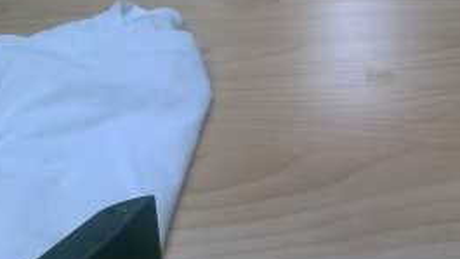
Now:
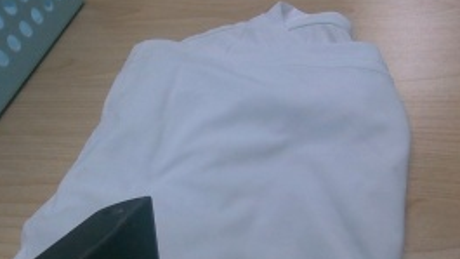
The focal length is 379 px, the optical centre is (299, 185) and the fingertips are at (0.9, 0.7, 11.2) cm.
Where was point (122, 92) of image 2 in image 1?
out of view
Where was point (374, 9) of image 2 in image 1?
[211, 5]
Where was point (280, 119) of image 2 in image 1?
[98, 96]
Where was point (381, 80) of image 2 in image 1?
[189, 61]
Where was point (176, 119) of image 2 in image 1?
[7, 99]
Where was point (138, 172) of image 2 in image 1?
out of view
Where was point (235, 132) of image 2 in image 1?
[58, 109]
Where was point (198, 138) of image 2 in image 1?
[25, 114]
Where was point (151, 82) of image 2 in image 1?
out of view
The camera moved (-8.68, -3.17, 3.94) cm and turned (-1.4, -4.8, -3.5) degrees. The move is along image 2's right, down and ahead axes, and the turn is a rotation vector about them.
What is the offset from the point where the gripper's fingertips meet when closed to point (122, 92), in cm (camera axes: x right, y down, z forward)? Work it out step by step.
Match in image 1: out of view, so can't triangulate
Depth: about 21.0 cm
Right of the camera = (x - centre x) * depth / focal length = (122 - 299) * 21.0 / 379 = -9.8 cm
Down from the camera = (y - centre y) * depth / focal length = (92 - 185) * 21.0 / 379 = -5.2 cm
From the fingertips = (right, down, depth) - fingertips = (-9.8, -5.2, 21.0) - (0.9, 0.7, 11.2) = (-10.7, -5.9, 9.8) cm
Between the fingers? no
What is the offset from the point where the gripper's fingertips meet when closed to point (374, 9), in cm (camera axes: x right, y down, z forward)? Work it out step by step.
Match in image 1: (211, 5)
Lens distortion: small
Without the rotation = (211, 5) rotated by (1.4, 4.8, 3.5) degrees = (254, -8)
Parallax in x = 254 - 374 = -120 px
Pixels from centre = 254 - 299 = -45 px
Depth = (focal length * move right - pixels from centre * move ahead) / parallax = (379 * (-8.68) - (-45) * 3.94) / (-120) = (-3289.72 - (-177.3)) / (-120) = -3112.42 / (-120) = 25.9 cm
Right of the camera = (x - centre x) * depth / focal length = (374 - 299) * 25.9 / 379 = 5.1 cm
Down from the camera = (y - centre y) * depth / focal length = (9 - 185) * 25.9 / 379 = -12.0 cm
From the fingertips = (right, down, depth) - fingertips = (5.1, -12.0, 25.9) - (0.9, 0.7, 11.2) = (4.2, -12.7, 14.7) cm
Between the fingers? no
